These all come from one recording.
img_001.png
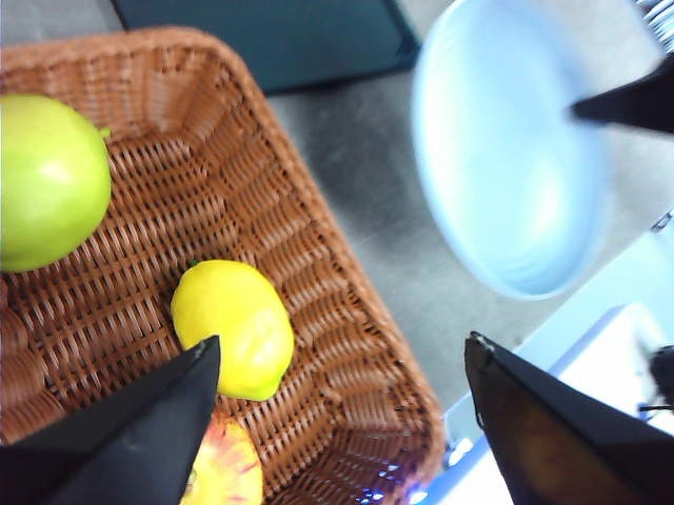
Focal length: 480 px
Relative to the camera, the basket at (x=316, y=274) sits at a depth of 0.293 meters.
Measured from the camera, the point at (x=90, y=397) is 0.244 meters away.
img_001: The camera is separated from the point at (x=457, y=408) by 0.364 meters.
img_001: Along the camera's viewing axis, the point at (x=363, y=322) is 0.287 meters out.
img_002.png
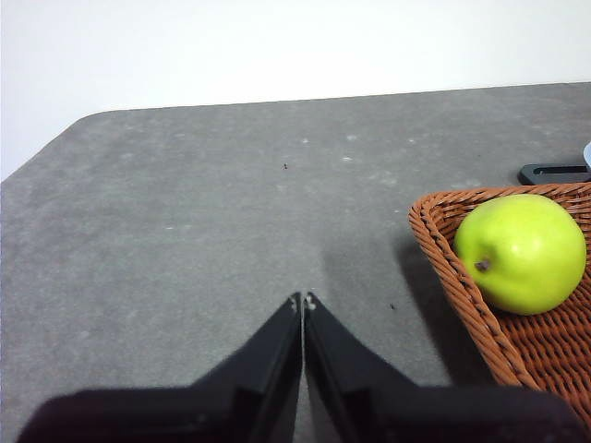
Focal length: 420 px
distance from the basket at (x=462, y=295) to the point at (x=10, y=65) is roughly 0.769 meters
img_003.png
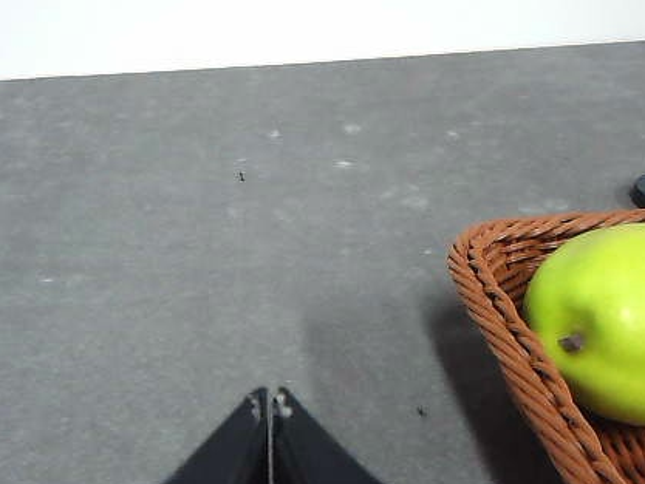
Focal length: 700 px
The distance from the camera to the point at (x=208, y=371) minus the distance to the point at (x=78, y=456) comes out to 0.046 meters.
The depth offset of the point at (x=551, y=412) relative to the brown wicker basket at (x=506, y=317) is -0.041 meters.
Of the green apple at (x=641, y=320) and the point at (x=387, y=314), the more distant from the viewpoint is the point at (x=387, y=314).
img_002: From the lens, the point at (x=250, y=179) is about 0.482 meters away.
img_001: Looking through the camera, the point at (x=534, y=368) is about 0.107 meters away.
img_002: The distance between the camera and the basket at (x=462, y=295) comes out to 0.215 meters.
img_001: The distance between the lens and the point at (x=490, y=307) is 0.417 meters.
